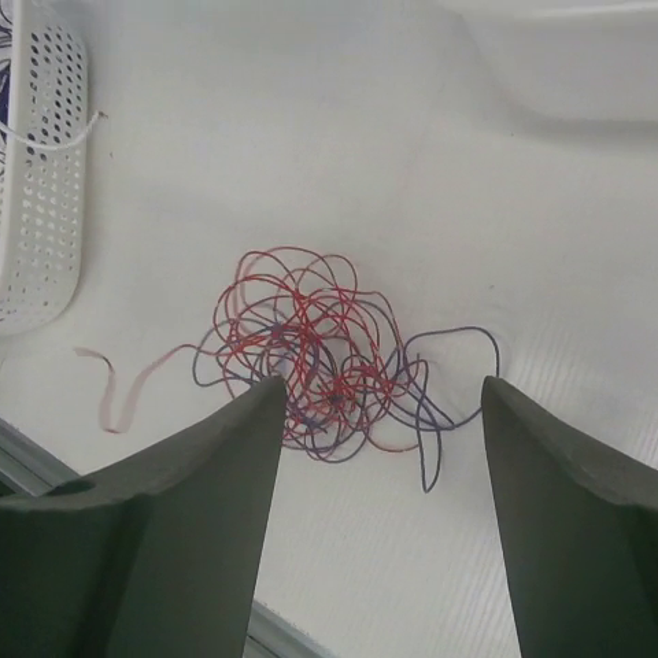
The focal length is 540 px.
### Would the gripper have to move left or right to meet the white tub near (606, 61)?
right

### What distance along the pointing axis separates the jaws from the white basket near (33, 206)? Use cm.
It's 27.0 cm.

### How far is the white basket near (33, 206) displaced sideways from the gripper fingers? Use cm.
Maybe 28.2 cm left.

### how much further forward from fingertips to the white tub near (606, 61)
Use cm.
17.0 cm or so.

